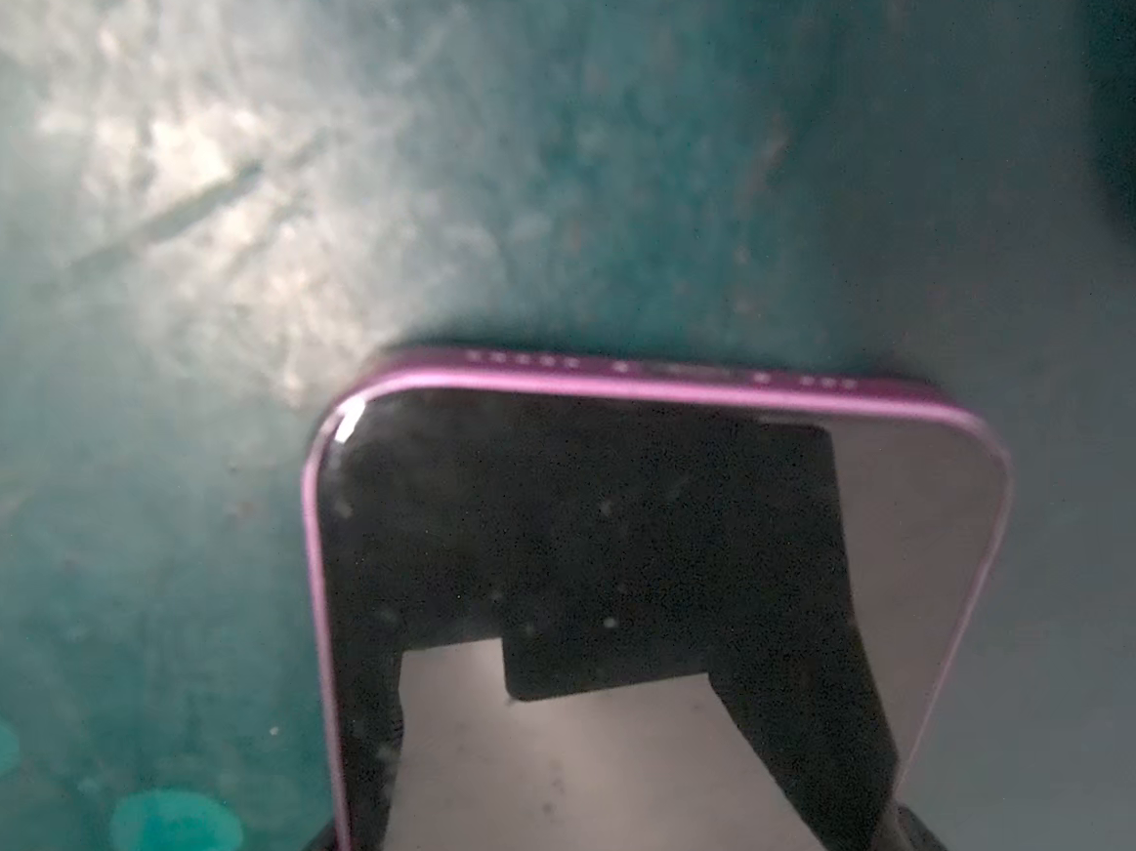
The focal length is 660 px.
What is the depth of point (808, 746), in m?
0.085
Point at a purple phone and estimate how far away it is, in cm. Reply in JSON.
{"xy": [650, 573], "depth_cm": 7.2}
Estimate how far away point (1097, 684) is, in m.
0.087
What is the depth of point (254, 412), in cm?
6.4
